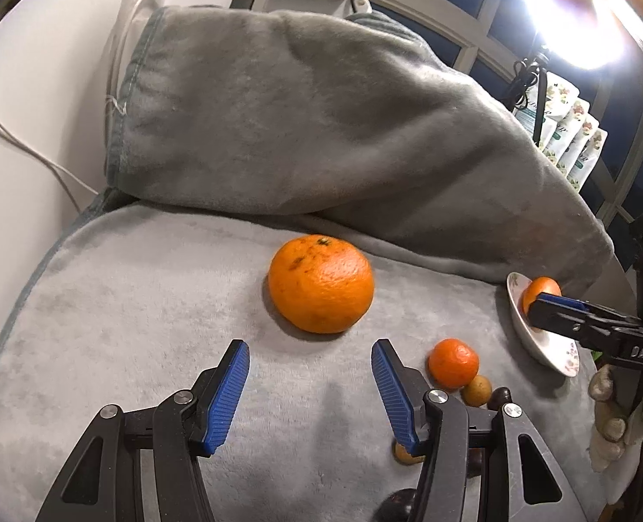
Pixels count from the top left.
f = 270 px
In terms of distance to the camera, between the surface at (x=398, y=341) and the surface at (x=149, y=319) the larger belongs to the surface at (x=398, y=341).
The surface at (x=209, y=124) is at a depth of 0.184 m.
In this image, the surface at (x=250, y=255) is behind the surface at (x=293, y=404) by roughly 0.078 m.
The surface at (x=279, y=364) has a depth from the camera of 0.148 m.
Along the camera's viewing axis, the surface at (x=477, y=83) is 0.206 m out.
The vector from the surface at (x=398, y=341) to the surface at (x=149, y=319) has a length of 0.174 m.
